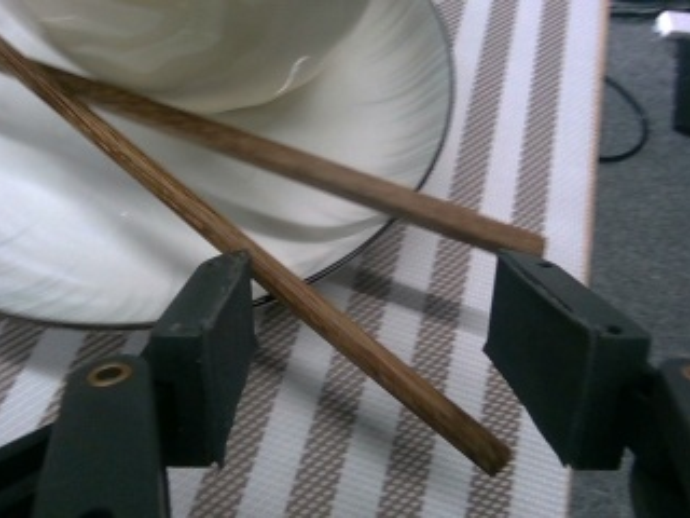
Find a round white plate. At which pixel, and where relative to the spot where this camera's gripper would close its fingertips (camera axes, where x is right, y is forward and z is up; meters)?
(5, 236), offset (-0.100, 0.015, 0.013)

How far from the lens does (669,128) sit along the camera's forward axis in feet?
3.356

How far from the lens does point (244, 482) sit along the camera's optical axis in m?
0.120

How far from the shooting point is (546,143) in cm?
17.8

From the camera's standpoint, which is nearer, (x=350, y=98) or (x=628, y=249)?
(x=350, y=98)

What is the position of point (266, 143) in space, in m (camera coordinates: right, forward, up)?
(-0.020, 0.118, 0.029)

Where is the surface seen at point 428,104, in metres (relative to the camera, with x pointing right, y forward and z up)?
(0.026, 0.147, 0.048)

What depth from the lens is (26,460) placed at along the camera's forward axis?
0.195 feet

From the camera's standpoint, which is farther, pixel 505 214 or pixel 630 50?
pixel 630 50

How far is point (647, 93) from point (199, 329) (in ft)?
4.169

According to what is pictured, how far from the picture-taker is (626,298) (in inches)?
33.07

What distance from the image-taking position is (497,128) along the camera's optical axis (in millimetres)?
178

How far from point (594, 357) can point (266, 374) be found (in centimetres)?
8.7

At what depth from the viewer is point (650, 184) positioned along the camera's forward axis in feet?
3.137

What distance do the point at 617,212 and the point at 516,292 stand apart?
0.972 meters

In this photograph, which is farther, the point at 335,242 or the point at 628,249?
the point at 628,249

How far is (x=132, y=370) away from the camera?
6.5 centimetres

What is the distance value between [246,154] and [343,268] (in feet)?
0.158
